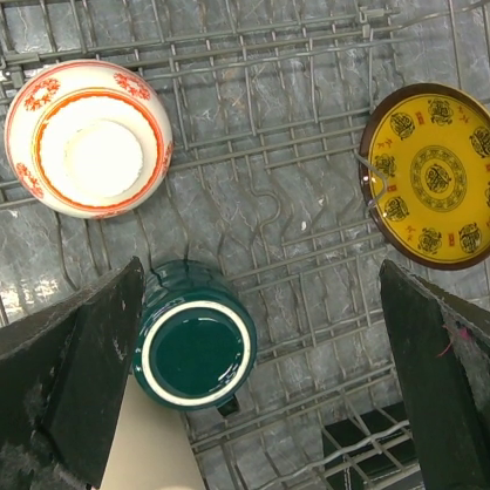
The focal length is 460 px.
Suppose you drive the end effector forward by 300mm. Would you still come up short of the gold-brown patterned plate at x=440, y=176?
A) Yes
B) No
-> B
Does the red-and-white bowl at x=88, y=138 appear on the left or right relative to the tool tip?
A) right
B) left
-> B
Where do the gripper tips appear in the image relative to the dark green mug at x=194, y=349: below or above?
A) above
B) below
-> A
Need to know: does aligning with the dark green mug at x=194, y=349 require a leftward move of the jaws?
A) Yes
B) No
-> A
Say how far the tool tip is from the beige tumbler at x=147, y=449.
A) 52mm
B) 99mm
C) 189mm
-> C
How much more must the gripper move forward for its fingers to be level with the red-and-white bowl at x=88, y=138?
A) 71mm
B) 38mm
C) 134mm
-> C
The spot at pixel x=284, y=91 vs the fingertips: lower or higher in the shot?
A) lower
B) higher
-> B
